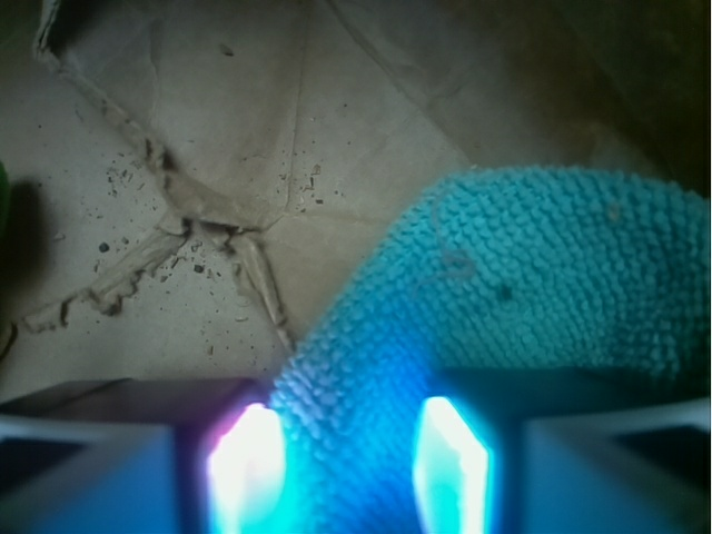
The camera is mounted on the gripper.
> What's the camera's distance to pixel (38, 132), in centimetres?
Its depth is about 7.7 cm.
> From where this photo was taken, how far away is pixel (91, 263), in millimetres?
I'd say 75 mm.
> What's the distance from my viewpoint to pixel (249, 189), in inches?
Maybe 3.1 in.
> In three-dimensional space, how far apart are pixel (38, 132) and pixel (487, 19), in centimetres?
It comes to 10.4 cm.
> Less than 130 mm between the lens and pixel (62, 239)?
Yes.
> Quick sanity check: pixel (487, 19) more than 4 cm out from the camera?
Yes.
